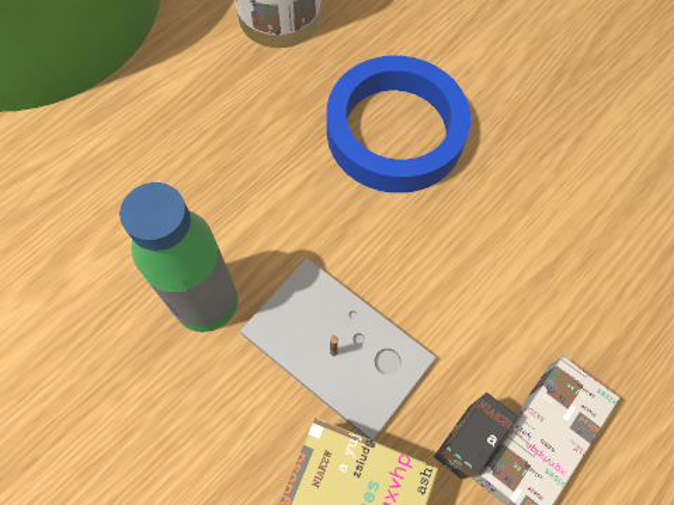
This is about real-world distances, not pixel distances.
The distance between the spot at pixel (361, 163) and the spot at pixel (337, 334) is 11.9 centimetres.
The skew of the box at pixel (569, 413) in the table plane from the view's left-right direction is 51°.
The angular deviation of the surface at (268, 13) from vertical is 0°.
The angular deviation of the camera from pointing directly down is 23°.
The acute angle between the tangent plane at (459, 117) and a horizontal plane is 0°.
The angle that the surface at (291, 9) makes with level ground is 90°.
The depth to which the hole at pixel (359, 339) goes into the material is 0.4 centimetres.
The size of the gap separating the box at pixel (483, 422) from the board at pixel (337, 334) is 3.4 centimetres.
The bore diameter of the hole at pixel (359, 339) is 0.8 centimetres.
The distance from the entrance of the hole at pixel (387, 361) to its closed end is 0.5 centimetres.
